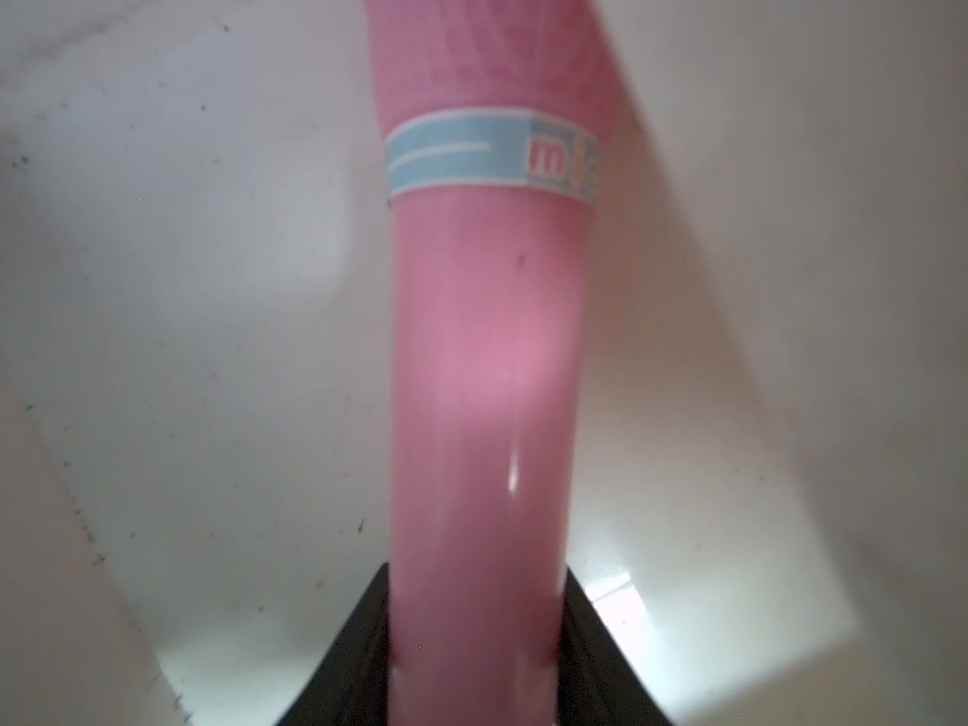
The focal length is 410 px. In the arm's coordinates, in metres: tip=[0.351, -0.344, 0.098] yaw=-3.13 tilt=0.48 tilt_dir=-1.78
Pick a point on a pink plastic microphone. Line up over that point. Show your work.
Pink plastic microphone: pixel (474, 173)
Where the gripper would land: (476, 584)
Gap right in the picture ≈ -0.004 m
Gap up in the picture ≈ 0.076 m
Picture right, in the arm's axes = (cos(yaw), sin(yaw)) = (cos(-3.13), sin(-3.13)) = (-1.000, -0.012)
Picture up, in the arm's axes = (-sin(yaw), cos(yaw)) = (0.012, -1.000)
Move = gap right × picture right + gap up × picture up = -0.004 × (-1.000, -0.012) + 0.076 × (0.012, -1.000) = (0.005, -0.076) m
Goal = tip + move = (0.351, -0.344) + (0.005, -0.076) = (0.356, -0.420) m
Distance to move = √(0.005² + (-0.076)²) = 0.076 m
Already lined up (within 0.02 m)? 0.076 ≥ 0.02, so no
